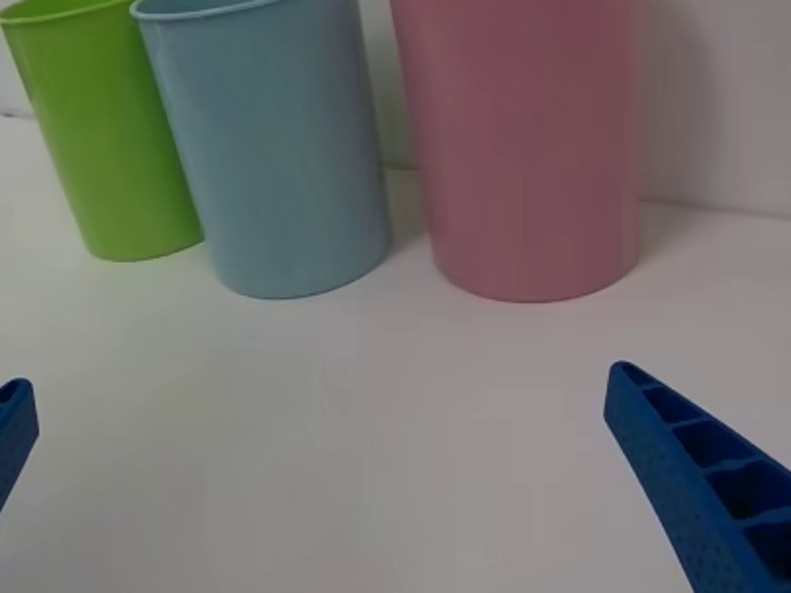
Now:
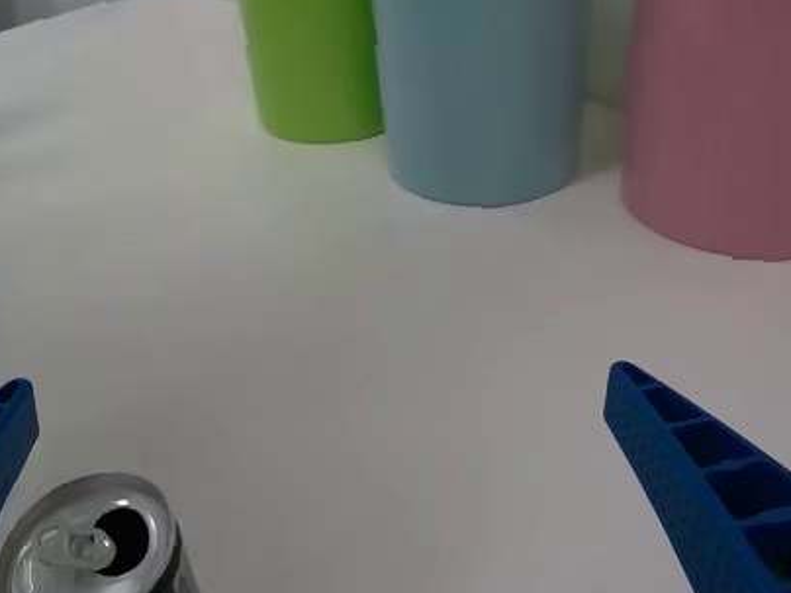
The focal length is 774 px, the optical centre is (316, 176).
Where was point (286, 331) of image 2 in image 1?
[125, 466]
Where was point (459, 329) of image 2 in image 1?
[294, 429]
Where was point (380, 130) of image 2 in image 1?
[201, 237]
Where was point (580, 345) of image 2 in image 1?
[408, 421]
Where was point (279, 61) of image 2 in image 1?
[91, 185]
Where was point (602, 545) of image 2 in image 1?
out of view
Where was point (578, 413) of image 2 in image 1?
[412, 491]
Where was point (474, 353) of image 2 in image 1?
[311, 450]
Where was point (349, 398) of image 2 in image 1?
[192, 525]
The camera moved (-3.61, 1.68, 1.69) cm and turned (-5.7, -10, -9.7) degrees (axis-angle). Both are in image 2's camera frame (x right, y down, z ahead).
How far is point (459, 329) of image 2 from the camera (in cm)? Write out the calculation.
Same point in image 1: (294, 429)
Lens distortion: small
With the camera's turn undone = (294, 429) rotated by (5.7, 10, 9.7) degrees = (393, 352)
Disparity in x = 393 − 459 = -66 px
Pixels from centre = 393 − 316 = 77 px
Depth = (focal length × move right − pixels from centre × move ahead) ÷ disparity = (774 × (-3.61) − 77 × 1.69) ÷ (-66) = (-2794.14 − 130.13) ÷ (-66) = -2924.27 ÷ (-66) = 44.3 cm
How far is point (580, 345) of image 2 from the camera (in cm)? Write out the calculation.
Same point in image 1: (408, 421)
Lens distortion: small
With the camera's turn undone = (408, 421) rotated by (5.7, 10, 9.7) degrees = (507, 368)
Disparity in x = 507 − 580 = -73 px
Pixels from centre = 507 − 316 = 191 px
Depth = (focal length × move right − pixels from centre × move ahead) ÷ disparity = (774 × (-3.61) − 191 × 1.69) ÷ (-73) = (-2794.14 − 322.79) ÷ (-73) = -3116.93 ÷ (-73) = 42.7 cm
